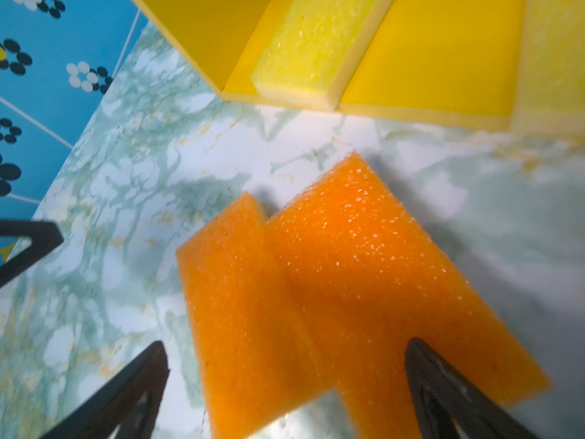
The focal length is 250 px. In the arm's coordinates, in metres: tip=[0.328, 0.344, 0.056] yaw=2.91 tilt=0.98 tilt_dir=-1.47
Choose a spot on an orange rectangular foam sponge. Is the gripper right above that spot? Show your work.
Orange rectangular foam sponge: pixel (379, 288)
Where the gripper would land: (304, 353)
Gap right in the image ≈ 0.038 m
Gap up in the image ≈ 0.025 m
Image right, in the arm's axes = (cos(yaw), sin(yaw)) = (cos(2.91), sin(2.91)) = (-0.973, 0.230)
Image up, in the arm's axes = (-sin(yaw), cos(yaw)) = (-0.230, -0.973)
Move = gap right * image right + gap up * image up = 0.038 * (-0.973, 0.230) + 0.025 * (-0.230, -0.973) = (-0.043, -0.016) m
Target = tip + move = (0.328, 0.344) + (-0.043, -0.016) = (0.285, 0.328) m
Length of the move = sqrt((-0.043)^2 + (-0.016)^2) = 0.046 m
Lined up (within 0.02 m)? 0.046 >= 0.02, so no
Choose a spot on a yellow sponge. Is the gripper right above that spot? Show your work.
Yellow sponge: pixel (313, 53)
Where the gripper would land: (304, 353)
Gap right in the image ≈ 0.021 m
Gap up in the image ≈ 0.167 m
Image right, in the arm's axes = (cos(yaw), sin(yaw)) = (cos(2.91), sin(2.91)) = (-0.973, 0.230)
Image up, in the arm's axes = (-sin(yaw), cos(yaw)) = (-0.230, -0.973)
Move = gap right * image right + gap up * image up = 0.021 * (-0.973, 0.230) + 0.167 * (-0.230, -0.973) = (-0.059, -0.158) m
Target = tip + move = (0.328, 0.344) + (-0.059, -0.158) = (0.269, 0.186) m
Length of the move = sqrt((-0.059)^2 + (-0.158)^2) = 0.169 m
Lined up (within 0.02 m)? 0.169 >= 0.02, so no
